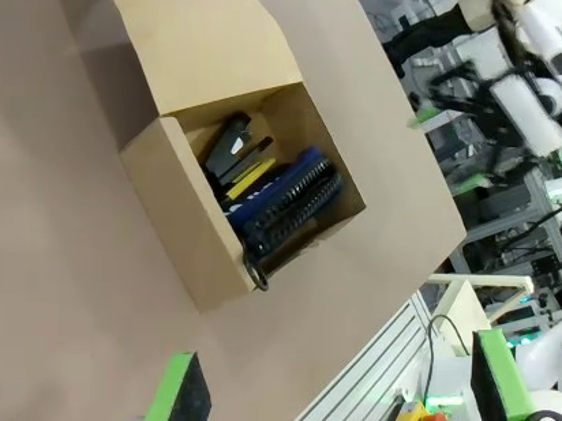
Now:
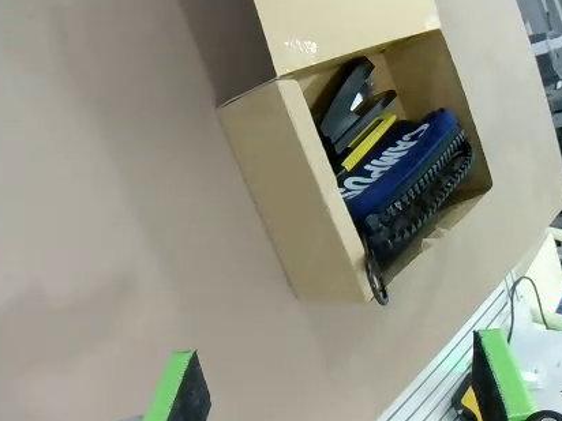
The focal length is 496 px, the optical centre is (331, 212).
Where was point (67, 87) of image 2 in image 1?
[5, 133]
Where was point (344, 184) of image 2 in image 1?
[229, 209]
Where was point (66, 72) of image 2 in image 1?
[3, 122]
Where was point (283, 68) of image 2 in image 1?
[164, 109]
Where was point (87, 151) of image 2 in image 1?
[20, 181]
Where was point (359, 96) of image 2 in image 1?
[239, 141]
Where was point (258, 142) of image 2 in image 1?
[152, 172]
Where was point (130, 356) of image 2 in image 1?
[56, 345]
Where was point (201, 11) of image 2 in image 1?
[105, 80]
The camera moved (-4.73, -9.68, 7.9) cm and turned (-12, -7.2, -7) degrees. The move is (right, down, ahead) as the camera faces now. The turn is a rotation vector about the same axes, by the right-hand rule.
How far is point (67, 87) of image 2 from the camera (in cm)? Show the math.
Same point in image 1: (5, 133)
Lens distortion: too large to triangulate
Depth ≈ 30.6 cm
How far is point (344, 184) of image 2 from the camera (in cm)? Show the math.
Same point in image 1: (229, 209)
Lens distortion: small
Corrected for the turn = (229, 209) rotated by (12, 7.2, 7) degrees = (298, 96)
Shift in y = 96 - 184 = -88 px
Pixels from centre = 96 - 212 = -116 px
Depth = (focal length × move down - pixels from centre × move ahead) / shift = (496 × (-9.68) - (-116) × 7.9) / (-88) = (-4801.28 - (-916.4)) / (-88) = -3884.88 / (-88) = 44.1 cm
